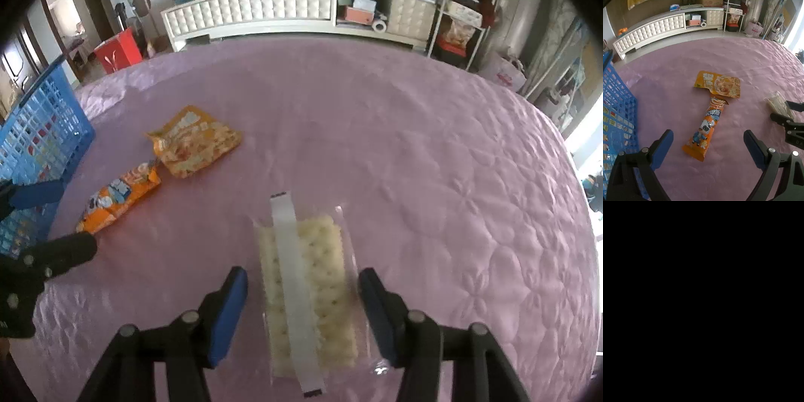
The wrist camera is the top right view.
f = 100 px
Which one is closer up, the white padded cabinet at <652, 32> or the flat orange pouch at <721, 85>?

That's the flat orange pouch.

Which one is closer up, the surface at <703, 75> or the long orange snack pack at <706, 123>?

That's the long orange snack pack at <706, 123>.

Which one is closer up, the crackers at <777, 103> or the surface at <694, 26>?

That's the crackers at <777, 103>.

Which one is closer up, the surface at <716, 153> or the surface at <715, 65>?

That's the surface at <716, 153>.

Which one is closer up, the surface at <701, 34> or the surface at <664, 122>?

That's the surface at <664, 122>.

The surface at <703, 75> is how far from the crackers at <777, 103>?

About 17.8 centimetres, straight-line.

